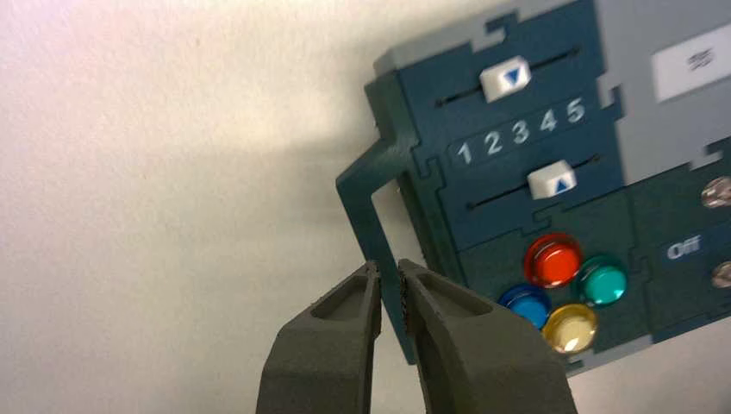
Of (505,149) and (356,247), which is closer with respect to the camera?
(505,149)

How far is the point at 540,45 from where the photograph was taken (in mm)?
181

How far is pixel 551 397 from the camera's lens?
6.9 cm

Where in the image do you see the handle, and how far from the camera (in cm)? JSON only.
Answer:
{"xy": [365, 194], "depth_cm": 19.4}

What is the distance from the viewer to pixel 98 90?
0.25 meters

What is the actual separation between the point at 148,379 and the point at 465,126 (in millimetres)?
321

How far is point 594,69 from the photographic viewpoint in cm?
18.6

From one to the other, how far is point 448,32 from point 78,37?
241 mm

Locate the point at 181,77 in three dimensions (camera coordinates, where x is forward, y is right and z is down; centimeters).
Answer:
(25.6, -12.6, -9.1)

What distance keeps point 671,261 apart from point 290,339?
24.2cm

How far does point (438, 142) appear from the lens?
0.622ft

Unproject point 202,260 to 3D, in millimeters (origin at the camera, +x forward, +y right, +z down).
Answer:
(290, -126, 40)

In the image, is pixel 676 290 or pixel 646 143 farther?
pixel 676 290

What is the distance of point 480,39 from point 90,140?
26.5 centimetres

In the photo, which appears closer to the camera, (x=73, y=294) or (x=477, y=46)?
(x=477, y=46)

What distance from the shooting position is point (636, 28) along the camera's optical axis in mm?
183

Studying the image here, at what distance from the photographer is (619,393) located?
358 millimetres

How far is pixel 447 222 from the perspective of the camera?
201mm
